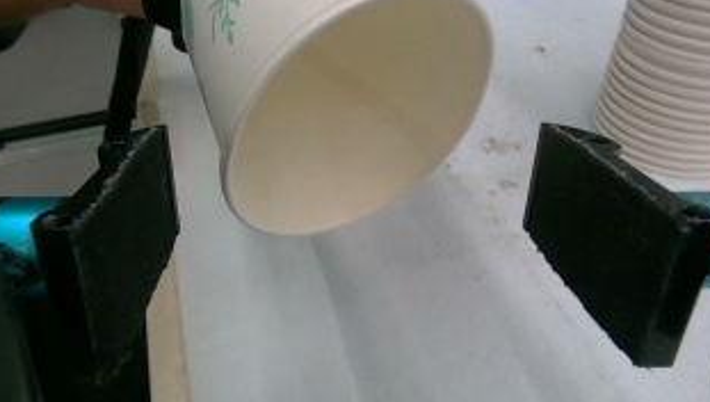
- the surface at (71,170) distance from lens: 1254 mm.
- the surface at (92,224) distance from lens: 69 mm.
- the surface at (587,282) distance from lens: 93 mm.
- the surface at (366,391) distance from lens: 177 mm.
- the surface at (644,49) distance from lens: 231 mm.
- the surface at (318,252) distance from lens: 223 mm.
